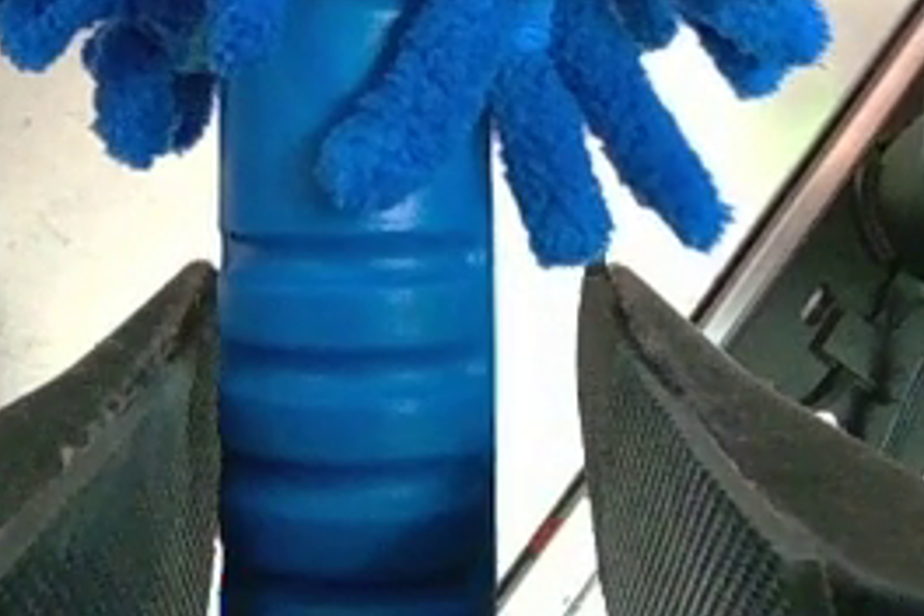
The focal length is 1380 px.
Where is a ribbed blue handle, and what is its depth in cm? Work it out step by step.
Position in the image: (358, 320)
Edges: (220, 480), (490, 478)
Span in pixels = sqrt((490 - 220)^2 + (480 - 478)^2) = 270 px
Real span: about 2.5 cm
Depth = focal length * real span / span in pixels = 1380 * 2.5 / 270 = 12.8 cm
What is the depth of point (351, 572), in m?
0.125
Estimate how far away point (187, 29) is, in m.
0.123
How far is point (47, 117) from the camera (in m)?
0.448
